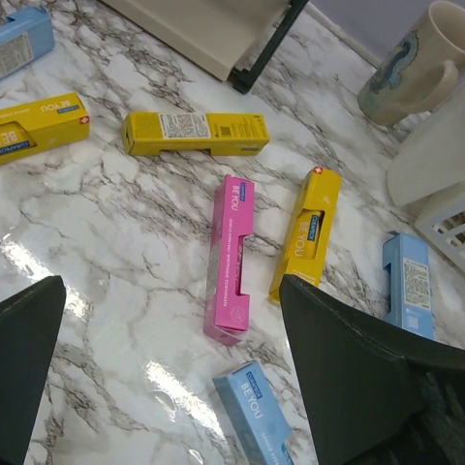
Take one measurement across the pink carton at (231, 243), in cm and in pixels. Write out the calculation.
Actual size ≈ 16.7 cm
Endpoints: (224, 344), (236, 178)
Apparent size = √((236 − 224)² + (344 − 178)²) = 166 px
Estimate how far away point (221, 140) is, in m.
0.421
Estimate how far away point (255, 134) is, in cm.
43.3
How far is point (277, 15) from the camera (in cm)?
55.4
